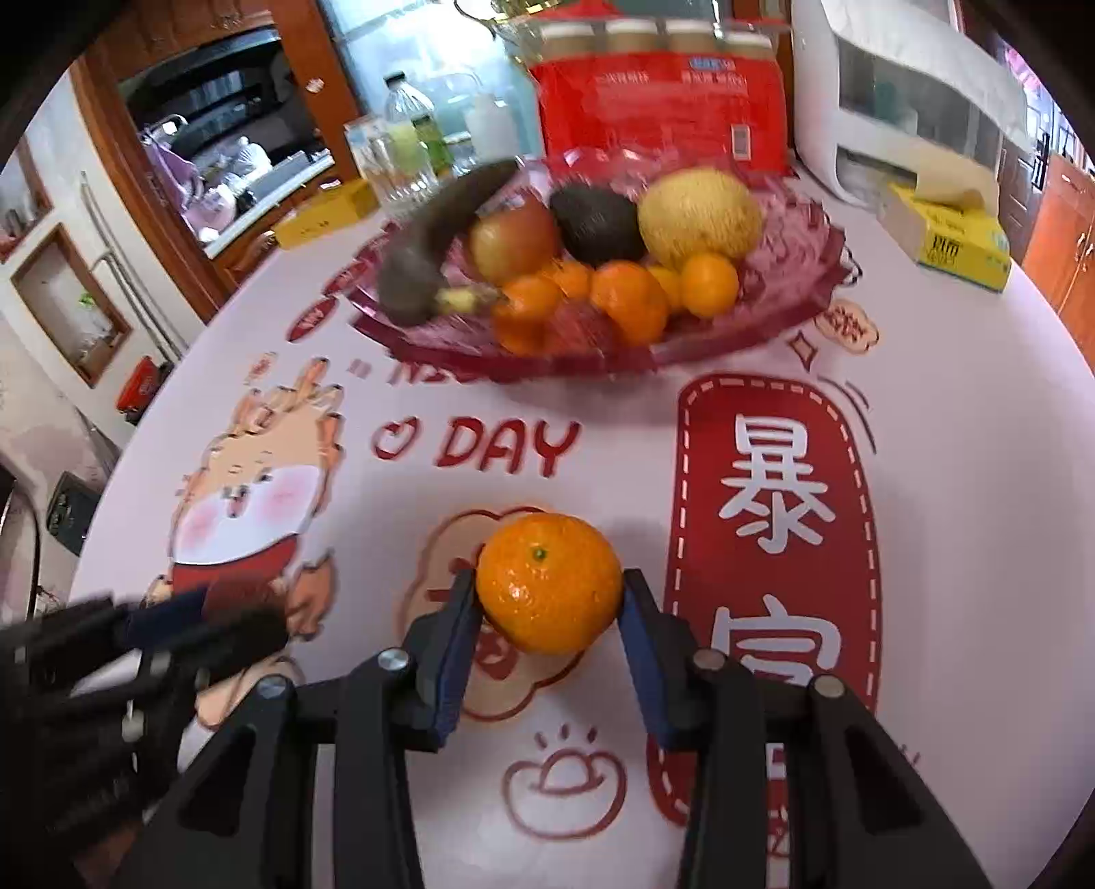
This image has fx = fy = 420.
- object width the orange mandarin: 4 centimeters.
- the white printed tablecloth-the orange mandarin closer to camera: The orange mandarin.
